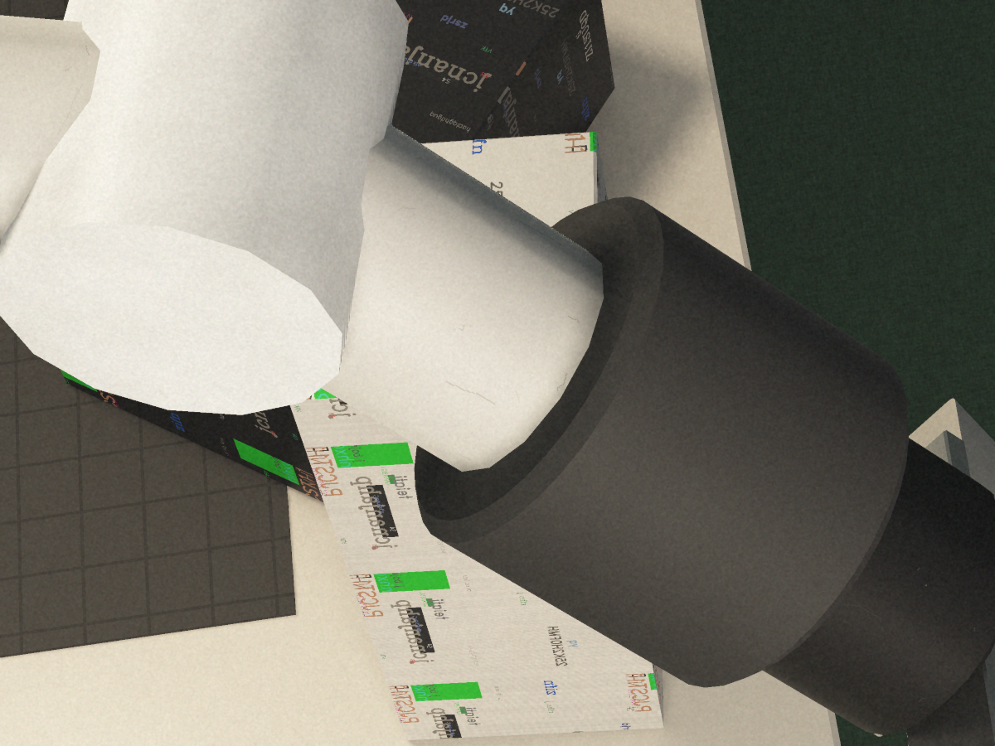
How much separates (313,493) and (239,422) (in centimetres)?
3.4

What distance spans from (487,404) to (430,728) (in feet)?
1.19

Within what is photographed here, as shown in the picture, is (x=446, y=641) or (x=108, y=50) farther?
(x=446, y=641)

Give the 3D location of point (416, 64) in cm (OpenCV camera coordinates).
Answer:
(-2.4, -9.3, 95.3)

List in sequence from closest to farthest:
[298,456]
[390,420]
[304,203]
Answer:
[304,203], [390,420], [298,456]

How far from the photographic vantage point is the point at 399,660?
866 millimetres

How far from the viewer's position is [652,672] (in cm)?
87.1

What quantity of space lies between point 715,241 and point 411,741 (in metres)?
0.19

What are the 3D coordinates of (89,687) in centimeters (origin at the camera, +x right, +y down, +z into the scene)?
(-12.0, 9.2, 93.2)

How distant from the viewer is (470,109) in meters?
0.94

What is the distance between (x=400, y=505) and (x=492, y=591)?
51 millimetres

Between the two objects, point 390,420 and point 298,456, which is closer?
point 390,420

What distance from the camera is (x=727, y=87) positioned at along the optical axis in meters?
2.15

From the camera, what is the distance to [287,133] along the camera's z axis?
52.4cm

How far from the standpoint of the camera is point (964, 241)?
2.06 m

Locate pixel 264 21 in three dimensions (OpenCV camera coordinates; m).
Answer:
(-0.039, -0.059, 0.531)

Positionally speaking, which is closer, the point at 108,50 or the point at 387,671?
the point at 108,50

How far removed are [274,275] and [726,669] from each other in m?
0.12

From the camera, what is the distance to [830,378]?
57.0 centimetres

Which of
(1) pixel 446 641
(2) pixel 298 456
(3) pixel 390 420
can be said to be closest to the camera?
(3) pixel 390 420

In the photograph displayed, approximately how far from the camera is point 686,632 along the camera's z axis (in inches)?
22.51

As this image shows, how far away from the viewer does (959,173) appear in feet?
6.86

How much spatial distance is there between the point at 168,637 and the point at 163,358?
403mm
